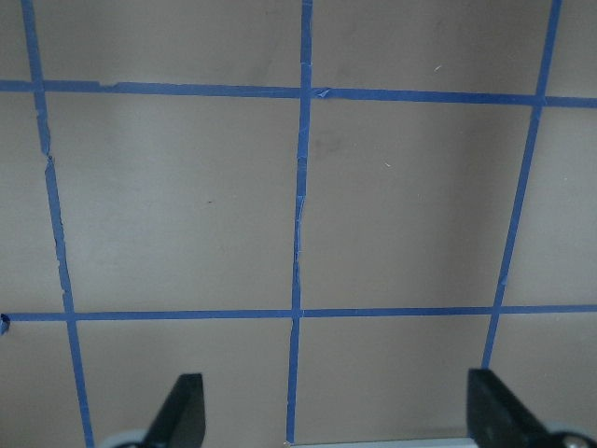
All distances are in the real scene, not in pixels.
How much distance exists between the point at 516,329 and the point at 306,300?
0.259 metres

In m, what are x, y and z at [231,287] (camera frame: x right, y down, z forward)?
(-0.074, 0.068, 0.472)

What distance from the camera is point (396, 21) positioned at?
40.0 centimetres

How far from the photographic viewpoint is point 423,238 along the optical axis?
47.2cm

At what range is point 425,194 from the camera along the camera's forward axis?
1.498 feet

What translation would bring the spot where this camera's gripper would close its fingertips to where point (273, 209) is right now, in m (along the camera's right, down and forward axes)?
(-0.039, -0.074, 0.287)

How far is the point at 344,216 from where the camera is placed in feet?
1.498

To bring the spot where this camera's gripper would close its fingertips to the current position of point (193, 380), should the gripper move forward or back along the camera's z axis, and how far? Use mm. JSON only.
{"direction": "back", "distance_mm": 22}

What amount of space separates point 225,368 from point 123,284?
0.150 m

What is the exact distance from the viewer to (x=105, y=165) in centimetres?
41.9

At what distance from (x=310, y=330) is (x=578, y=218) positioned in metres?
0.326

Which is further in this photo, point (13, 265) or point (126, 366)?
point (126, 366)

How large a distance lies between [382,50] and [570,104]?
20.3cm

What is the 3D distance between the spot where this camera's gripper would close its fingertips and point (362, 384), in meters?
0.395

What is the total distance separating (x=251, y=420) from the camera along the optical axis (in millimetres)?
529

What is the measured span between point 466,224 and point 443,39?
19.1cm

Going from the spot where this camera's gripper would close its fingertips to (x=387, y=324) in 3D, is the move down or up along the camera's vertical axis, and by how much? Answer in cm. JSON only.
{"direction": "down", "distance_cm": 5.7}

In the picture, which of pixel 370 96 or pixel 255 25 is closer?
pixel 255 25

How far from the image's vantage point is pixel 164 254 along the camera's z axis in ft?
1.484

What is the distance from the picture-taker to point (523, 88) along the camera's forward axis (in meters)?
0.429

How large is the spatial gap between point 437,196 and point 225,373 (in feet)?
1.027

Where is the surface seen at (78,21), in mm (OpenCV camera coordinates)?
(-194, -178, 378)

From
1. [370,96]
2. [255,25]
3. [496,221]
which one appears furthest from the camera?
[496,221]

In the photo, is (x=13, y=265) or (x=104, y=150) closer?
(x=104, y=150)

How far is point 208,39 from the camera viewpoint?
0.391 metres

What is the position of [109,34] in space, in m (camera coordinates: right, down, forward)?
(-0.169, -0.170, 0.383)

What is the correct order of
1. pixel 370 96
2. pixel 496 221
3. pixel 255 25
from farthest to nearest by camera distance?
1. pixel 496 221
2. pixel 370 96
3. pixel 255 25
